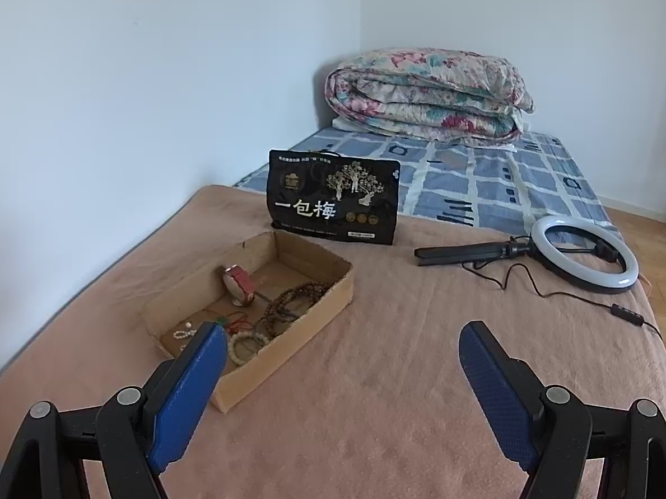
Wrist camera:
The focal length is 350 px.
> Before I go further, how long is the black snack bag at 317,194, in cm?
It measures roughly 23.4 cm.
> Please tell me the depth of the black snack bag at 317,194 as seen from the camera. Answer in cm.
I'd estimate 60.0 cm.
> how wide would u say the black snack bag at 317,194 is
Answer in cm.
Roughly 14.9 cm.
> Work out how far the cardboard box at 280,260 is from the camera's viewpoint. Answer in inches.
Approximately 22.0 in.
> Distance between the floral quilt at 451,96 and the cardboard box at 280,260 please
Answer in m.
Straight line: 0.866 m.
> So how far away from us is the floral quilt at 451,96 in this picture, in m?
I'd say 1.076 m.
